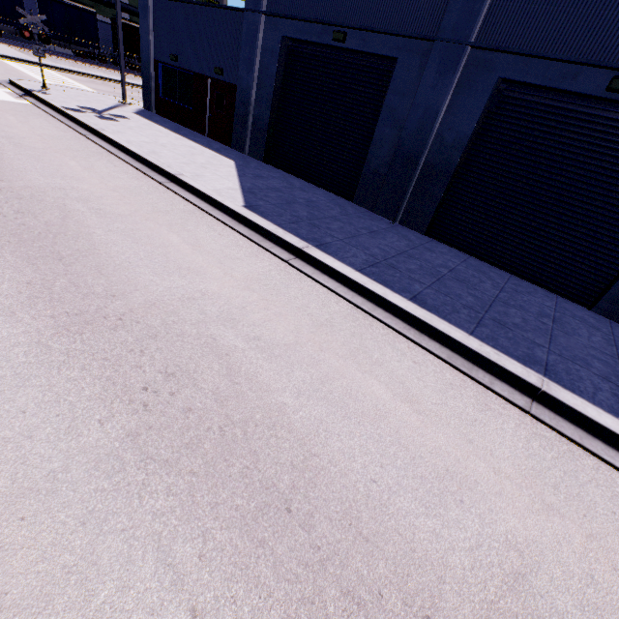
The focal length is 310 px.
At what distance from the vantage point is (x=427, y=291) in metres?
6.68

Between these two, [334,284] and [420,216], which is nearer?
[334,284]

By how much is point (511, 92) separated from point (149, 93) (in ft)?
58.7

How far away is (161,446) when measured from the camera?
9.59 ft

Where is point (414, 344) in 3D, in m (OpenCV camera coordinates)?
(1.82, 0.61, 5.36)

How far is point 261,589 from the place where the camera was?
7.44 feet

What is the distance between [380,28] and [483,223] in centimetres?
659

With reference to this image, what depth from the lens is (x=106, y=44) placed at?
40.8 metres

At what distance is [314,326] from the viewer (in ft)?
16.7

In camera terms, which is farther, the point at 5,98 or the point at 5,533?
the point at 5,98

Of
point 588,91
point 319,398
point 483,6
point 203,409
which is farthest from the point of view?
point 483,6

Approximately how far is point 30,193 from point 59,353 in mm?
5111

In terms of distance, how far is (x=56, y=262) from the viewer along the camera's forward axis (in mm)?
4793

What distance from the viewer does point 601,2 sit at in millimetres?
6699

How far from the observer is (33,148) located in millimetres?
8719

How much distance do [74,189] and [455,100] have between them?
10232 mm

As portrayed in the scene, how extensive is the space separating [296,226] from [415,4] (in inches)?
288

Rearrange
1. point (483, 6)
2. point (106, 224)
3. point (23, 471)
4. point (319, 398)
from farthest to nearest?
point (483, 6) > point (106, 224) > point (319, 398) > point (23, 471)

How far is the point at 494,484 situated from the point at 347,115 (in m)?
11.9

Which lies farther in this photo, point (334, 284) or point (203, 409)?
point (334, 284)

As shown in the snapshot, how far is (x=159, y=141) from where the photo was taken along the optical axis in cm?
1202

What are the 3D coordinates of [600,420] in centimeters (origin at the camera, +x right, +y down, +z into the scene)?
(416, 158, 443)

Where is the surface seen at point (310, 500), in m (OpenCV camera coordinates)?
(0.01, 1.76, 2.86)
